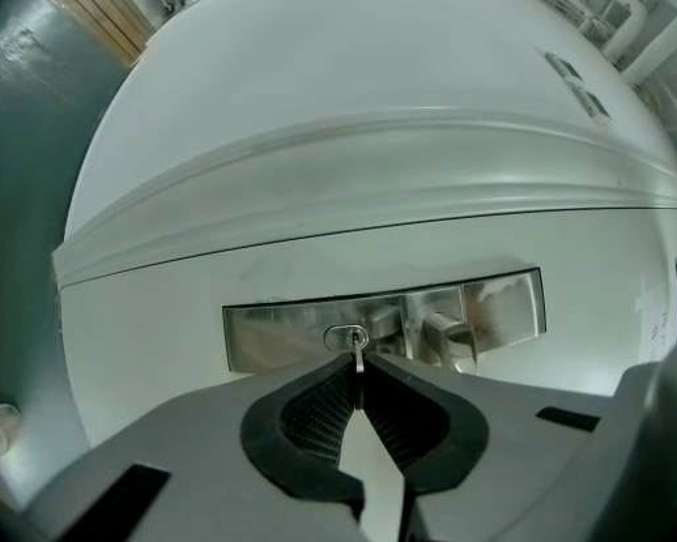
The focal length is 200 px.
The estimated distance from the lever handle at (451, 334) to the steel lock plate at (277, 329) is 14.2 cm.
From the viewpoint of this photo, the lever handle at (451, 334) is 10.6 cm away.
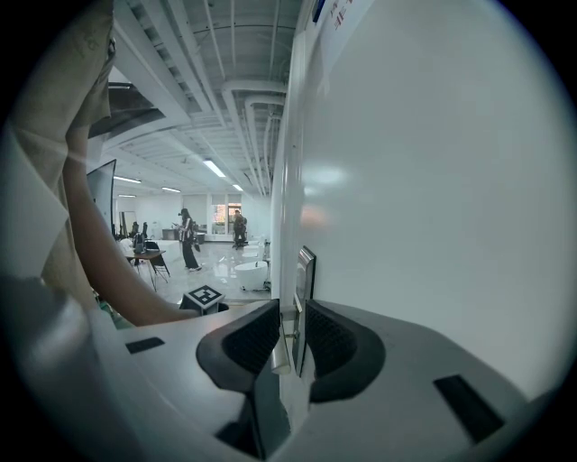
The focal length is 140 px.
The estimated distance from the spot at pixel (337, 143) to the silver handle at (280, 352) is 27.8 cm.
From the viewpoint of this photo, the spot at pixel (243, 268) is 260.7 cm away.
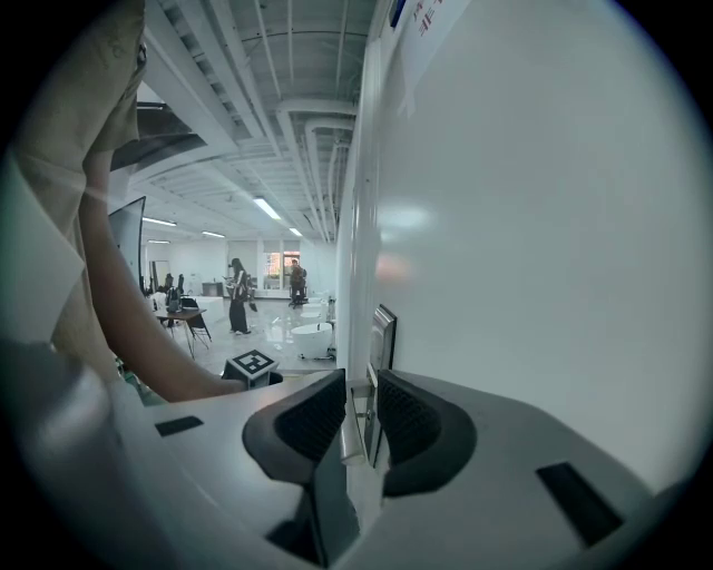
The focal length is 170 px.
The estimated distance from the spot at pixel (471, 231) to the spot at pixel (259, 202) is 319.6 cm.
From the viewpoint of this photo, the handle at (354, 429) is 16.4 cm away.
